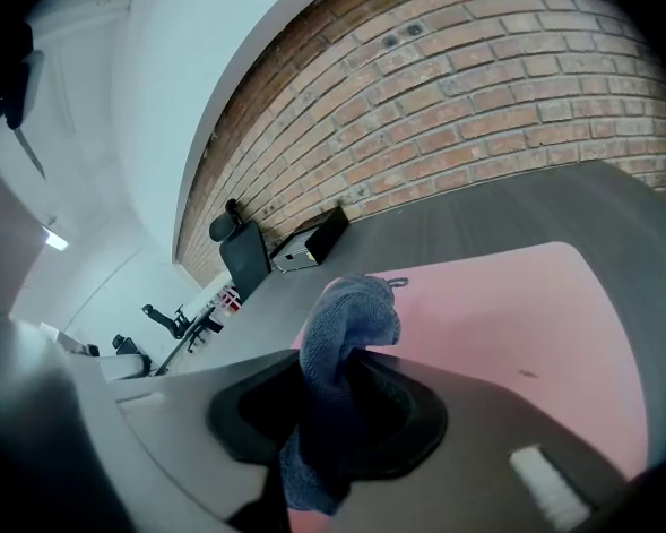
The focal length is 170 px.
Of the two, pixel x=257, y=155 and the cloth at x=347, y=321, the one nearest the camera is the cloth at x=347, y=321.
The camera sees pixel x=321, y=363 at a depth of 9 centimeters.
The distance between the camera and pixel x=424, y=220 comes out to 39 centimeters.
The distance separating the cloth at x=347, y=321 and pixel x=227, y=228 is roughly 101 centimeters.
Of pixel x=283, y=213 and pixel x=311, y=346, the one nearer the lens is pixel x=311, y=346.
Pixel x=227, y=228 lies at roughly 86 centimeters from the camera.
Between pixel x=424, y=220 and pixel x=311, y=346, the distance is 41 centimeters.
The camera is separated from pixel x=232, y=191 by 83 centimeters.
